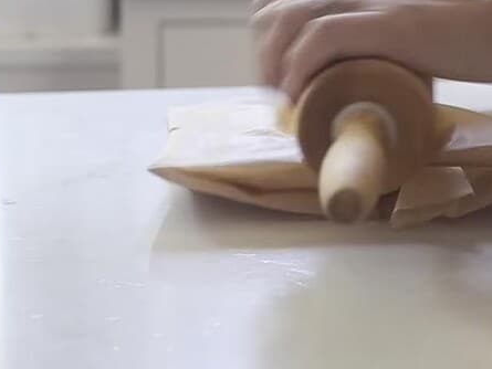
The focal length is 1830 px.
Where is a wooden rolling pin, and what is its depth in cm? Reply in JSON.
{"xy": [364, 133], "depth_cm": 99.3}
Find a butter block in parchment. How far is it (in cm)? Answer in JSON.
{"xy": [289, 183], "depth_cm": 110.4}
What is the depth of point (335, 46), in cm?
101.9
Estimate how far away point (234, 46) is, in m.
2.27
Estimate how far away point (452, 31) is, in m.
1.01
